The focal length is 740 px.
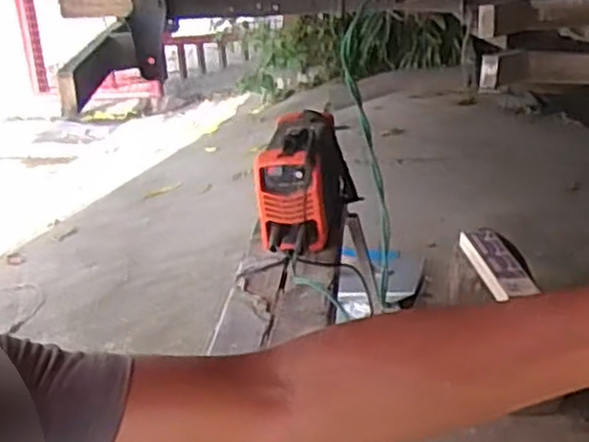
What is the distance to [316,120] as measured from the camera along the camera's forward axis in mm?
1309

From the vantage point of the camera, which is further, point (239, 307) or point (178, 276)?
point (178, 276)

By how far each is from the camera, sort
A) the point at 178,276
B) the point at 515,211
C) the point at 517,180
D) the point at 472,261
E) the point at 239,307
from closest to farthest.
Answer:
the point at 239,307 → the point at 472,261 → the point at 178,276 → the point at 515,211 → the point at 517,180

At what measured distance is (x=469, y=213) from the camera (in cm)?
251.9

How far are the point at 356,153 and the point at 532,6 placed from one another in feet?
5.33

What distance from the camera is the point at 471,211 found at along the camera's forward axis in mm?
2538

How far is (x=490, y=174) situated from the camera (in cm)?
289.8

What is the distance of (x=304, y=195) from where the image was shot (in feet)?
3.83

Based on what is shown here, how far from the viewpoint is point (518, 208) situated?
2.58 metres

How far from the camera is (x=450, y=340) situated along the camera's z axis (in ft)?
1.47

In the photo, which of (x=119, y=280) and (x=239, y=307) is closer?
(x=239, y=307)

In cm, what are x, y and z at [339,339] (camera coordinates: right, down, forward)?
(2.9, 7.5, 47.7)

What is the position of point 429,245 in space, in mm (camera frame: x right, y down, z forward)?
(403, 73, 2234)

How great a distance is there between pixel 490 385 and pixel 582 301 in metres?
0.07

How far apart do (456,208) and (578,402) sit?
1.14m

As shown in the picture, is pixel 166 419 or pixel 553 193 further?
pixel 553 193

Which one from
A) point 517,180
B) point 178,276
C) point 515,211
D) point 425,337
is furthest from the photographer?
point 517,180

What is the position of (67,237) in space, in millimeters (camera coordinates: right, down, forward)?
(-863, 64, 2798)

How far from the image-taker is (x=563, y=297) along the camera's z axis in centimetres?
42.6

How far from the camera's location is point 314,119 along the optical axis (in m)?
1.31

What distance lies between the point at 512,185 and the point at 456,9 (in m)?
0.93

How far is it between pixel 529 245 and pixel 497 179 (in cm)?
74.9

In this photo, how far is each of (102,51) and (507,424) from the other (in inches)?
51.87
